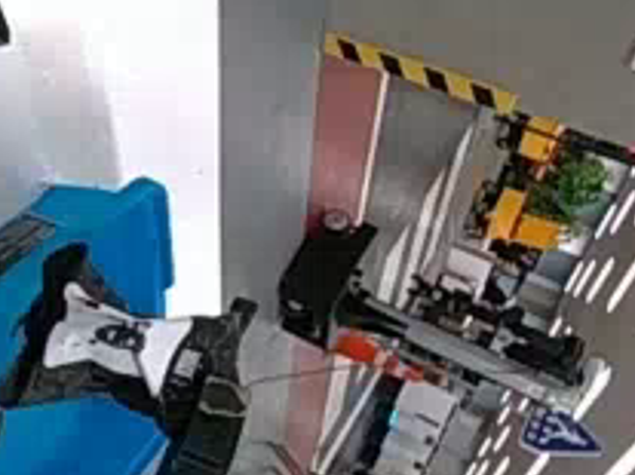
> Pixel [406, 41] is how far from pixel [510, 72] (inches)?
about 15.8 in
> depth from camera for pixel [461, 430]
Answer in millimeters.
about 9992 mm
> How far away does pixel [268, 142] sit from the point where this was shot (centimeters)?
about 266.7 cm
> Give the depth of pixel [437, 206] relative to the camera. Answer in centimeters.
about 718.2 cm
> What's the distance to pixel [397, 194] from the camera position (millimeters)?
about 5245 mm
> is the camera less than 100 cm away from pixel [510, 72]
no
